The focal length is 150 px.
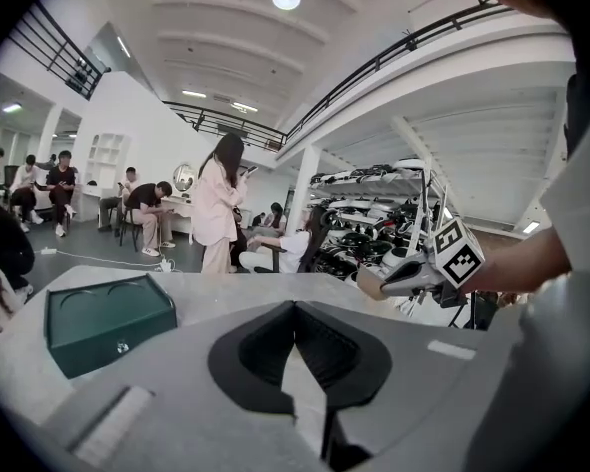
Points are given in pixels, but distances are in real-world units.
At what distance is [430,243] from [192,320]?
54.1cm

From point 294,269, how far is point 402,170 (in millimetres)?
1298

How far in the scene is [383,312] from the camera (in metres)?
0.551

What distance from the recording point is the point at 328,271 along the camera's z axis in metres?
1.893

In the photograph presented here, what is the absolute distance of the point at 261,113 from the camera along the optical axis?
20.768 ft

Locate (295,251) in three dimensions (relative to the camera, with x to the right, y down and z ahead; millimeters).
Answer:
(4, 135, 1311)

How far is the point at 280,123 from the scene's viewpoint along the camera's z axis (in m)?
6.066

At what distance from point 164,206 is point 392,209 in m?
3.370

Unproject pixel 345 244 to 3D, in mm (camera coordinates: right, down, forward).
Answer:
(599, 104, 1748)

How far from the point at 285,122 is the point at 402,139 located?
554.1 centimetres

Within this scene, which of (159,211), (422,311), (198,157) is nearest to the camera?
(159,211)

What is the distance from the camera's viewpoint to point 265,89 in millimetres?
4645

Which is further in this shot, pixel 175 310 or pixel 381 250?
pixel 381 250

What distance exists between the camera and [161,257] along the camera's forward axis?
5.854 ft

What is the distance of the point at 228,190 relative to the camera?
40.13 inches

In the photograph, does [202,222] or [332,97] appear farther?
[332,97]

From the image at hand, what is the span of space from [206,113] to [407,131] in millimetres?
6774

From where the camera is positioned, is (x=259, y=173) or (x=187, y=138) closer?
(x=187, y=138)

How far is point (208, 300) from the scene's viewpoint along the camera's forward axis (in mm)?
396

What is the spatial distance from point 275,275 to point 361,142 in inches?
118.04

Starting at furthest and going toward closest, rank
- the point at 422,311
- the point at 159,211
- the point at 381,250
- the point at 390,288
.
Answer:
the point at 422,311 → the point at 159,211 → the point at 381,250 → the point at 390,288

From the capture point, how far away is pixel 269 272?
141.3 centimetres

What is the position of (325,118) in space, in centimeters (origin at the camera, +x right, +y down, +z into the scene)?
(51.3, -194.4, 208.0)
